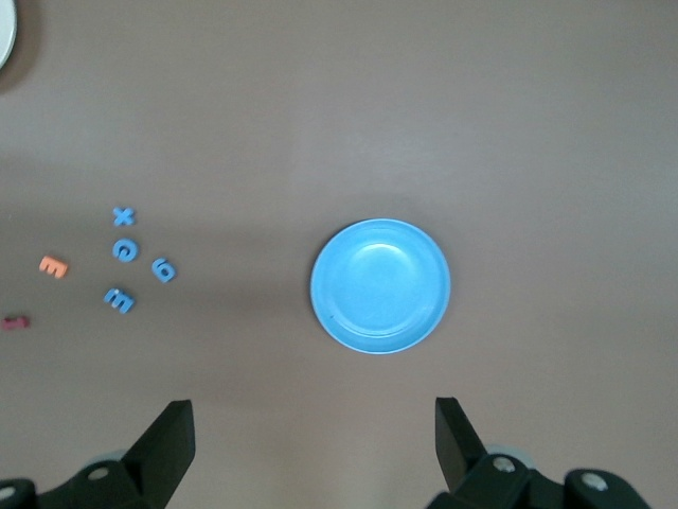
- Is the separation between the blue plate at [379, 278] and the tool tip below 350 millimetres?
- no
